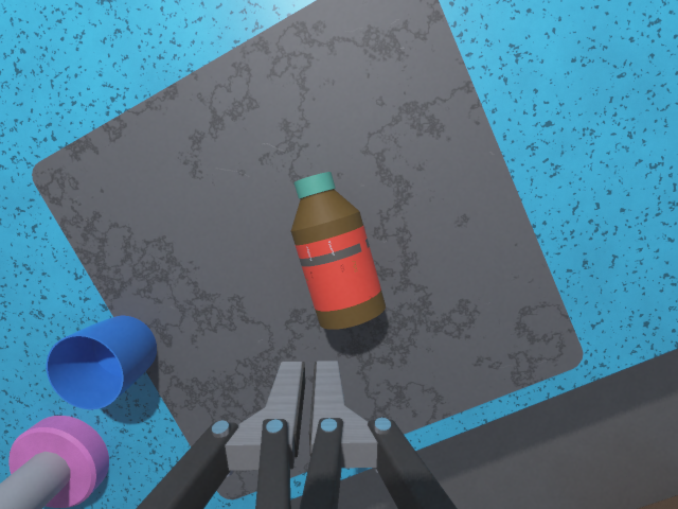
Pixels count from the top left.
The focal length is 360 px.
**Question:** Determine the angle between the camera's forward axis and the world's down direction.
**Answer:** Roughly 11°

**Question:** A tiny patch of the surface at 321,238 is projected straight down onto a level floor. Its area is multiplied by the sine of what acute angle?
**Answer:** Roughly 84°

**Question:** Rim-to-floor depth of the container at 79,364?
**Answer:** Roughly 4.7 cm

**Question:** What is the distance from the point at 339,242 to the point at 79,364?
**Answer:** Roughly 26.6 cm

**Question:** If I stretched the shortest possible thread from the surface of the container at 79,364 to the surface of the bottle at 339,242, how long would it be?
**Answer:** Roughly 16.0 cm

